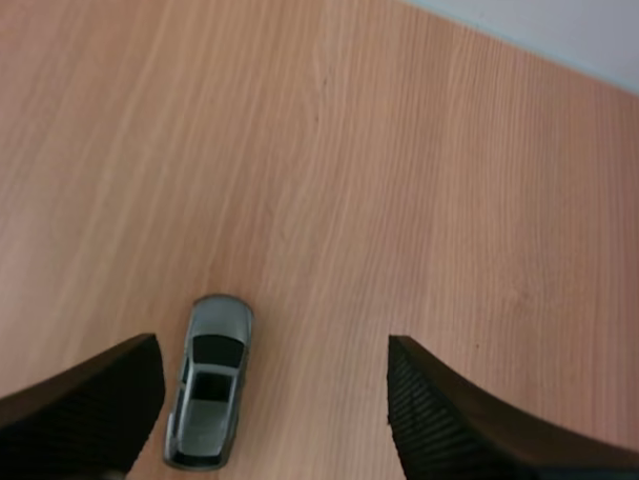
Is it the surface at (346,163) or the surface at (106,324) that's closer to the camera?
the surface at (106,324)
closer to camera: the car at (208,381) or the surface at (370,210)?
the car at (208,381)
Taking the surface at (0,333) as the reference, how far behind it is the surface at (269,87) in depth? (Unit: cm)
around 5.2 cm
